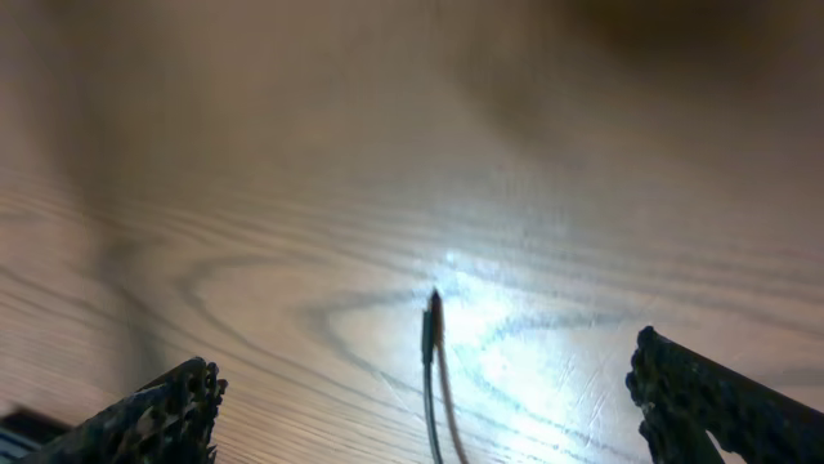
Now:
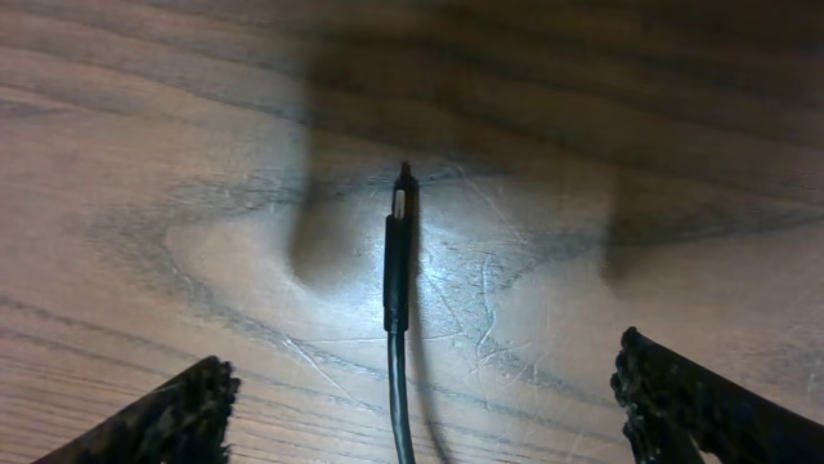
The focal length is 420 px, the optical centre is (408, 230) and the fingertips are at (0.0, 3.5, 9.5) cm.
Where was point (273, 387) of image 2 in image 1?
[369, 401]
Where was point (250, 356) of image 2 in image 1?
[359, 381]
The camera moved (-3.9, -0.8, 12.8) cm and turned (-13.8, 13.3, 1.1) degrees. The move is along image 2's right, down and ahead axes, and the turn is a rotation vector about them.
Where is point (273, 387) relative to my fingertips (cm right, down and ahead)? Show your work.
In image 1: (369, 401)
Lens distortion: small
Without the rotation = (369, 401) rotated by (13.8, -13.3, -1.1) degrees = (275, 298)
Disparity in y = 298 − 387 = -89 px
Pixels from centre = 298 − 230 = 68 px
Depth = (focal length × move down − pixels from centre × move ahead) / disparity = (420 × (-0.8) − 68 × 12.8) / (-89) = (-336 − 870.4) / (-89) = -1206.4 / (-89) = 13.6 cm
Right of the camera = (x − centre x) × depth / focal length = (273 − 408) × 13.6 / 420 = -4.4 cm
Down from the camera = (y − centre y) × depth / focal length = (387 − 230) × 13.6 / 420 = 5.1 cm
From the fingertips = (right, down, depth) − fingertips = (-4.4, 5.1, 13.6) − (0.0, 3.5, 9.5) = (-4.4, 1.6, 4.1) cm
If I closed now, would that point be between the fingertips? no
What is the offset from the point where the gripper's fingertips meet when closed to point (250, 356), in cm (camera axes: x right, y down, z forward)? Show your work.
In image 1: (359, 381)
Lens distortion: small
Without the rotation = (359, 381) rotated by (13.8, -13.3, -1.1) degrees = (263, 280)
Disparity in y = 280 − 356 = -76 px
Pixels from centre = 280 − 230 = 50 px
Depth = (focal length × move down − pixels from centre × move ahead) / disparity = (420 × (-0.8) − 50 × 12.8) / (-76) = (-336 − 640) / (-76) = -976 / (-76) = 12.8 cm
Right of the camera = (x − centre x) × depth / focal length = (250 − 408) × 12.8 / 420 = -4.8 cm
Down from the camera = (y − centre y) × depth / focal length = (356 − 230) × 12.8 / 420 = 3.8 cm
From the fingertips = (right, down, depth) − fingertips = (-4.8, 3.8, 12.8) − (0.0, 3.5, 9.5) = (-4.8, 0.3, 3.3) cm
If I closed now, would that point be between the fingertips? no
